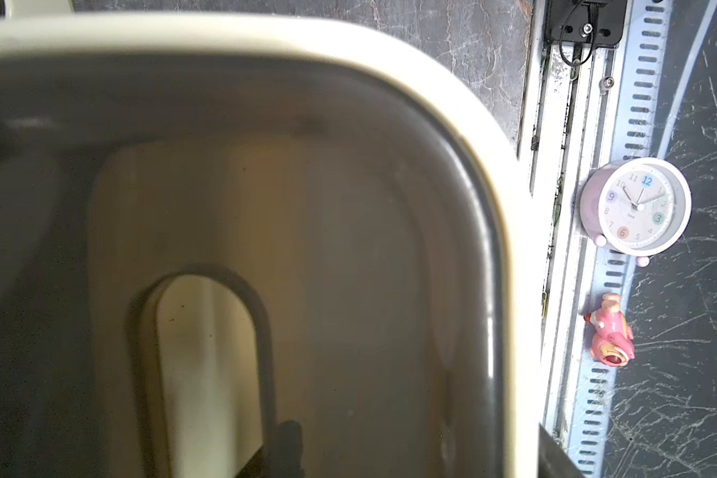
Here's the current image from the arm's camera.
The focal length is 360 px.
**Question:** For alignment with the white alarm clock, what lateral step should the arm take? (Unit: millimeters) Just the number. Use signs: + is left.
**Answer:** -214

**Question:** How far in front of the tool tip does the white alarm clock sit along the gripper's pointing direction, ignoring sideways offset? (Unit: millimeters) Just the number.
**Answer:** 252

